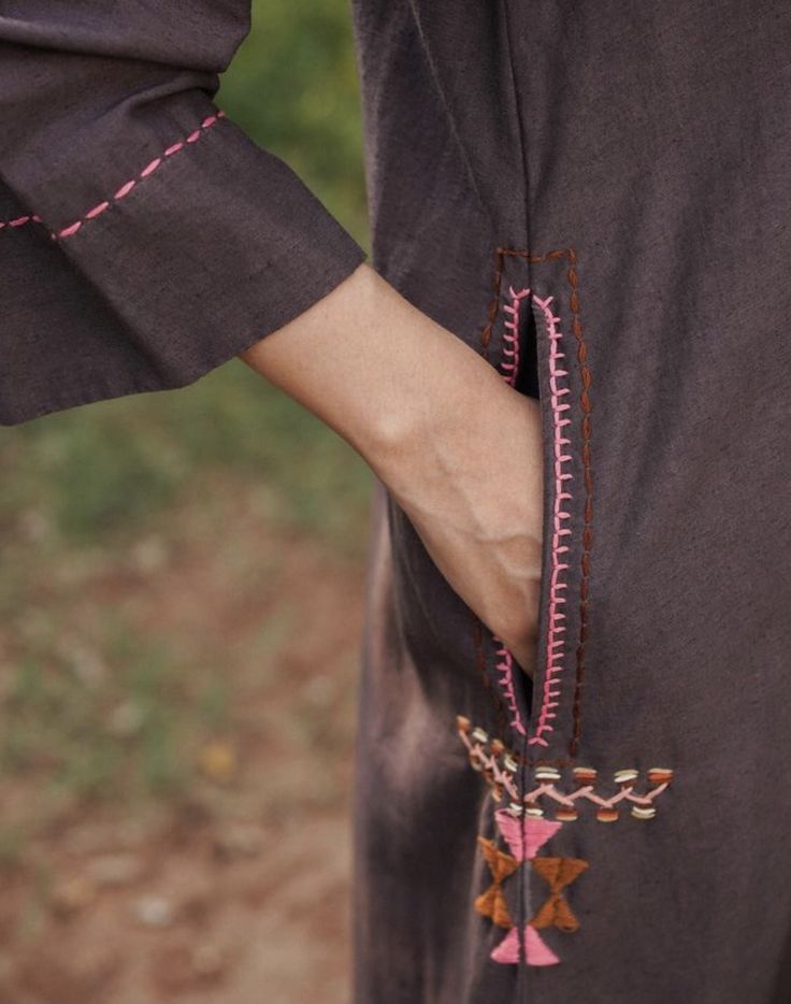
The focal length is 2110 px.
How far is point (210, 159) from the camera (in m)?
0.75
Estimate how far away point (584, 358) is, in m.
0.76
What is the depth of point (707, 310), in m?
0.76
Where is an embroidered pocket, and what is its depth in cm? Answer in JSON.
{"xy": [564, 598], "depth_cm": 76.1}
